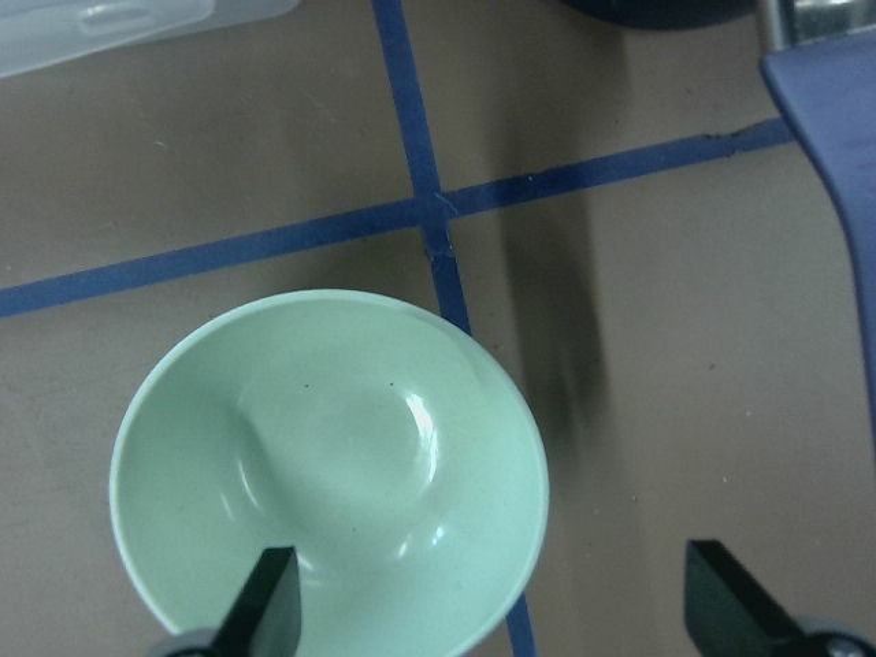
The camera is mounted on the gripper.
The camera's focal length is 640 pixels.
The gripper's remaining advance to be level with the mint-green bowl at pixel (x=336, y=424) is 82 mm.
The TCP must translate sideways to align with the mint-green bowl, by 52 mm to the left.
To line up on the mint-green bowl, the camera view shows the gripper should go up.
